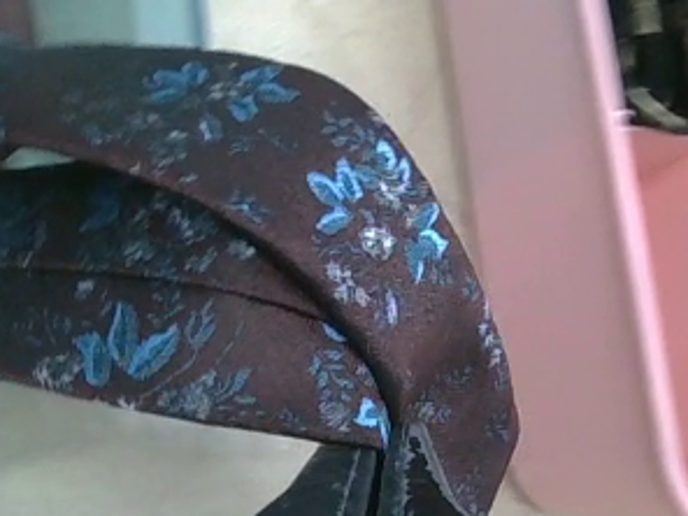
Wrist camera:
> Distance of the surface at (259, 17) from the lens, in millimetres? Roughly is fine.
About 288 millimeters.
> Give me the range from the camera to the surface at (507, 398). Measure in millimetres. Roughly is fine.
About 159 millimeters.
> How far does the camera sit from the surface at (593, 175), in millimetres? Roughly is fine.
About 234 millimeters.
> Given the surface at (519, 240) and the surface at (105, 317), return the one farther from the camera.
The surface at (519, 240).
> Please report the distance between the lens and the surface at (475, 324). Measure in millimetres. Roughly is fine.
About 146 millimeters.
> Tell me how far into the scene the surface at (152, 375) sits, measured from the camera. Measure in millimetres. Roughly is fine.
About 127 millimeters.
